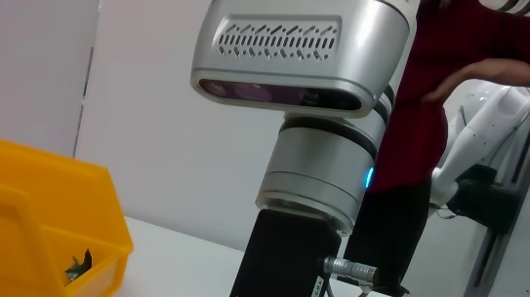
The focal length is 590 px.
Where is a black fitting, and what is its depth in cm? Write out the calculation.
Pixel: (504, 195)
Opposite edges: (456, 183), (518, 212)
Span in pixels = √((518 − 456)² + (212 − 183)²) = 68 px
True span ≈ 22.0 cm
Depth = focal length × true span / span in pixels = 590 × 22.0 / 68 = 190.9 cm
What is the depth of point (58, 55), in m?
0.760
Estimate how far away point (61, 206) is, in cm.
48.9
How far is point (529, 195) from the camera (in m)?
1.853
